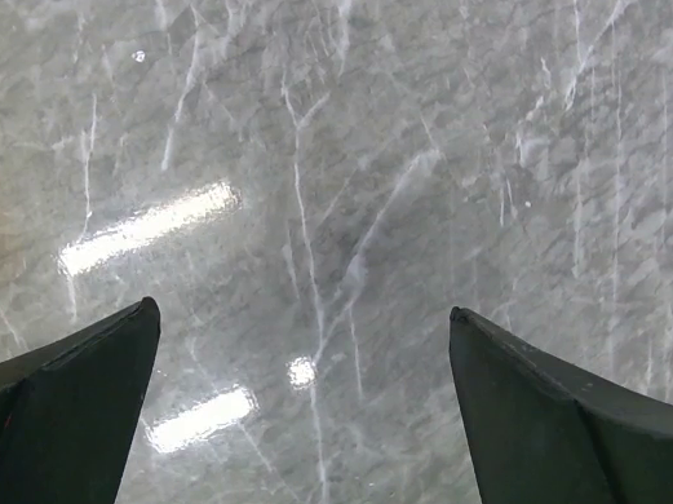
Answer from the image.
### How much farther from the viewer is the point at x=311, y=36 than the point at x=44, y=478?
8.6 inches.

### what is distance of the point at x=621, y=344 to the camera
13.7 inches.

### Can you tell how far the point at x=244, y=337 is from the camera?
12.1 inches.

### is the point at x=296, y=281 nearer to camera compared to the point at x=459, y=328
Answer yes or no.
No.

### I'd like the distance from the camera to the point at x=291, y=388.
12.3 inches.

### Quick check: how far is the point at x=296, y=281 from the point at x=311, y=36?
5.8 inches.

